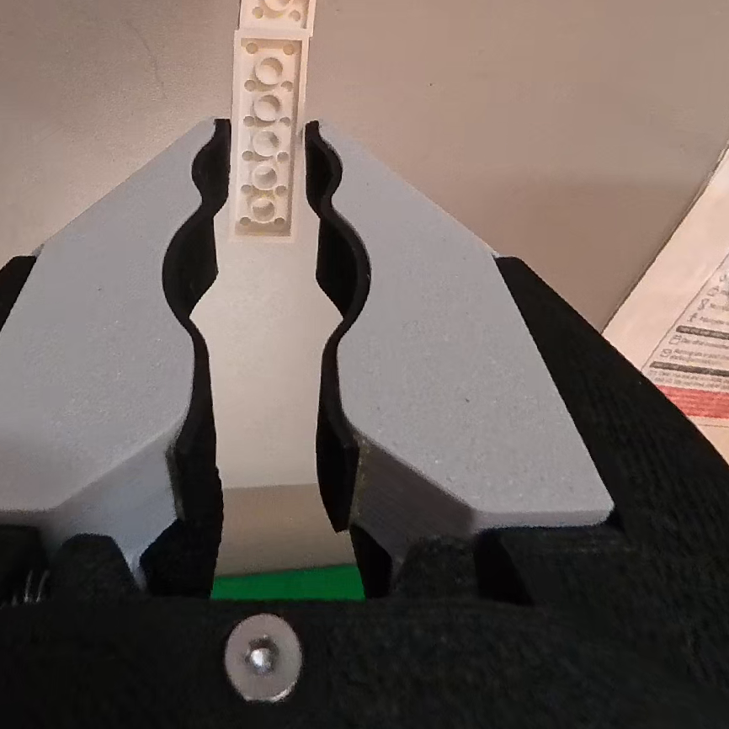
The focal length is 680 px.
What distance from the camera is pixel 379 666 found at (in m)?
0.058

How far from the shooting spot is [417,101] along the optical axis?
10.04 inches

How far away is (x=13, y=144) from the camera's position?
21.2 cm

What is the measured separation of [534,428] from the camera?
0.260 ft

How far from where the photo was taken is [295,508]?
41.9 centimetres

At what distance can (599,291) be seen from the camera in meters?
0.372

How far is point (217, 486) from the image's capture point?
1.250 ft

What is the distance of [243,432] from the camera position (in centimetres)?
36.0

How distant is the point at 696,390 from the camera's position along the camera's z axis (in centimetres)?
46.3
